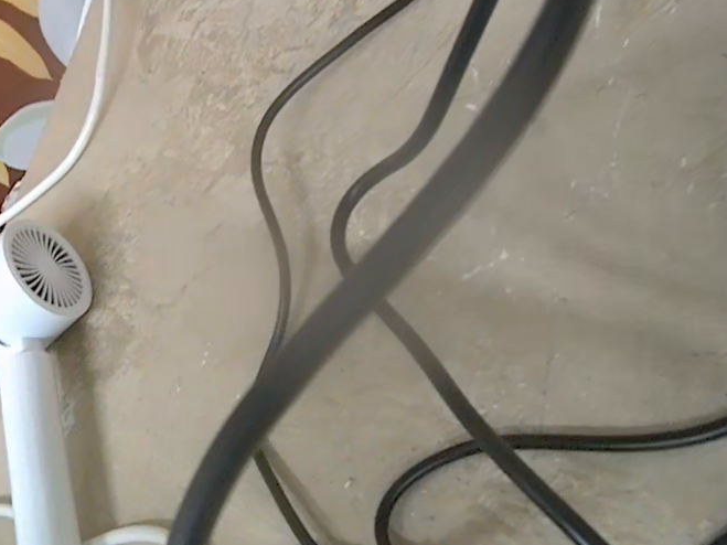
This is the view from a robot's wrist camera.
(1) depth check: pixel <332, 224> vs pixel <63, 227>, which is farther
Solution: Pixel <63, 227>
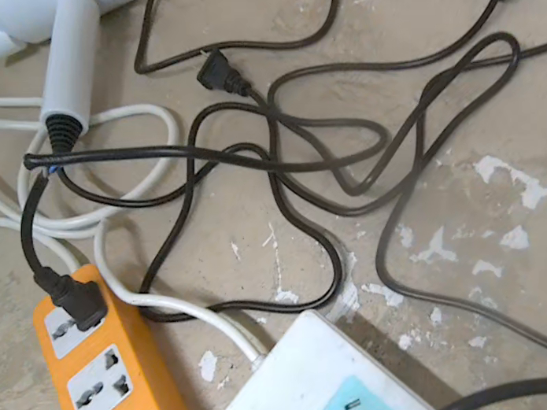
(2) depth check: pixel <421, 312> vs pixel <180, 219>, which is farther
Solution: Pixel <180, 219>
